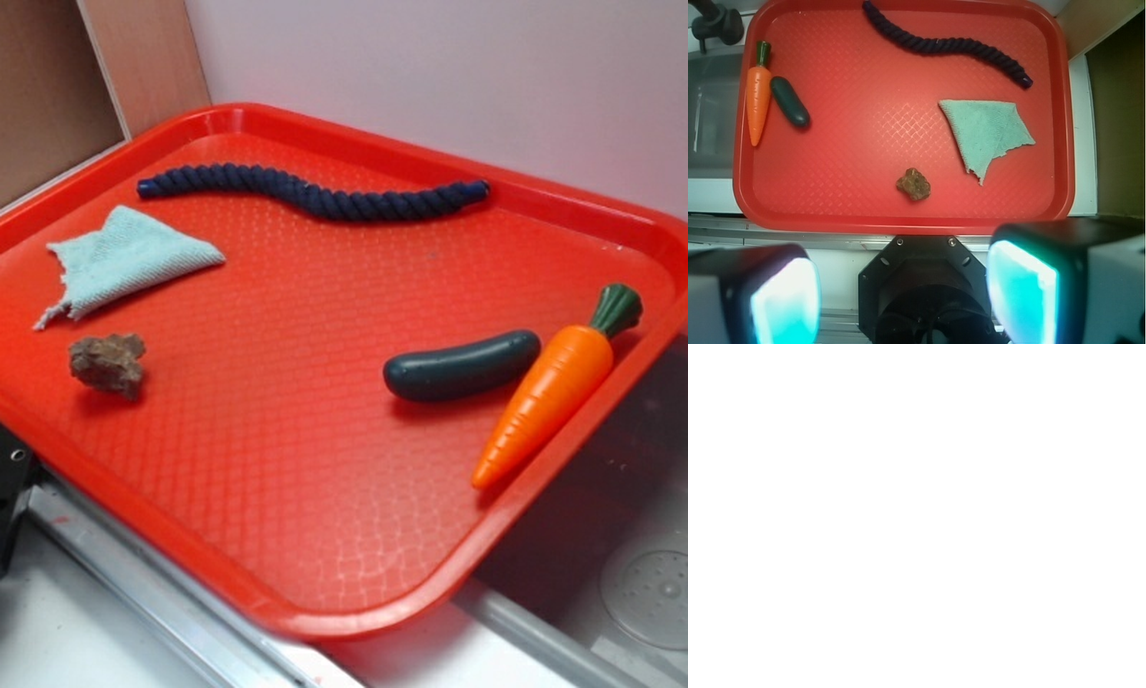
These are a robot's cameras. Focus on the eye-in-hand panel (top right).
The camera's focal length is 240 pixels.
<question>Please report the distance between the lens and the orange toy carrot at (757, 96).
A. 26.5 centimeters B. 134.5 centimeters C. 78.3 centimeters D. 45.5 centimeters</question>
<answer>A</answer>
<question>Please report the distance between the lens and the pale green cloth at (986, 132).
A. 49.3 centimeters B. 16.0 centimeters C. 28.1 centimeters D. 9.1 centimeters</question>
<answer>C</answer>
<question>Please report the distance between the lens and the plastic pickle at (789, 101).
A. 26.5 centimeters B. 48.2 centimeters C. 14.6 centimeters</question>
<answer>A</answer>
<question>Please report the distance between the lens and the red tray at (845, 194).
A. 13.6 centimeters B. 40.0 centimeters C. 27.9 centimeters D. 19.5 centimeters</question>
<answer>C</answer>
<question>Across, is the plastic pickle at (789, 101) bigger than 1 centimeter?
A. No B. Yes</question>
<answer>B</answer>
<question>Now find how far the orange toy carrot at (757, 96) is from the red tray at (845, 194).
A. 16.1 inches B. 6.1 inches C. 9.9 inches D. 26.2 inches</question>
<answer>B</answer>
